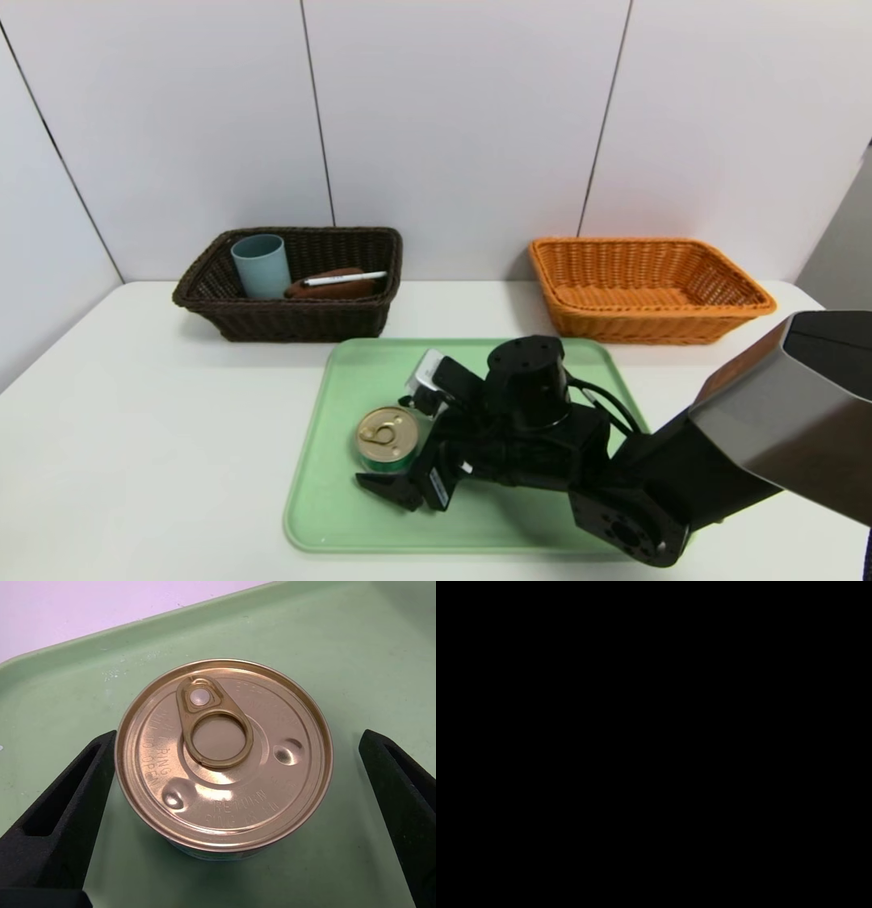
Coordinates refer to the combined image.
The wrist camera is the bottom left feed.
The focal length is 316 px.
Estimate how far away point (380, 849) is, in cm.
11.5
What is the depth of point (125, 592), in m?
0.19
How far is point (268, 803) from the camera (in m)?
0.09
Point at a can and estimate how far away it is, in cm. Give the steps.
Location: (223, 757)
Endpoints: (151, 827), (296, 683)
Size in the image = sqrt((296 - 151)^2 + (827 - 683)^2) = 204 px
Actual size ≈ 6.6 cm
Distance from the camera = focal length * actual size / size in the image = 316 * 6.6 / 204 = 10.2 cm
